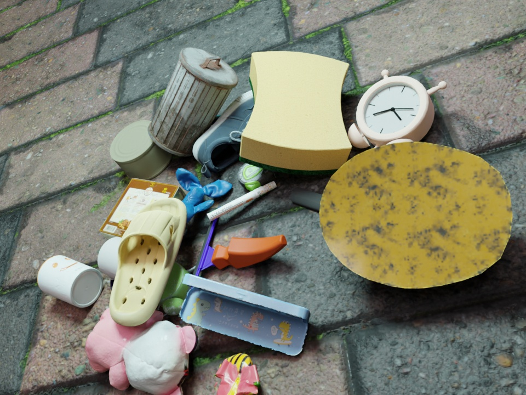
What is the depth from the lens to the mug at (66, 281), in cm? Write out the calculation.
Edges: (39, 268), (100, 293)
True size across the view ≈ 13.3 cm
Size in the image = √((100 - 39)² + (293 - 268)²) = 66 px
Focal length ≈ 500 px
Distance from the camera = focal length × true size / size in the image = 500 × 13.3 / 66 = 100.8 cm
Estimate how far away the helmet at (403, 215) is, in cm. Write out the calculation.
Edges: (319, 215), (513, 215)
True size across the view ≈ 29.1 cm
Size in the image = 513 - 319 = 194 px
Distance from the camera = focal length × true size / size in the image = 500 × 29.1 / 194 = 75.0 cm
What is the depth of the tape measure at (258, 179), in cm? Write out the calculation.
Edges: (237, 176), (274, 176)
True size across the view ≈ 7.2 cm
Size in the image = 274 - 237 = 37 px
Distance from the camera = focal length × true size / size in the image = 500 × 7.2 / 37 = 97.3 cm
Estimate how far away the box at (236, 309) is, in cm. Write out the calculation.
Edges: (184, 298), (306, 335)
True size across the view ≈ 20.0 cm
Size in the image = √((306 - 184)² + (335 - 298)²) = 127 px
Distance from the camera = focal length × true size / size in the image = 500 × 20.0 / 127 = 78.7 cm
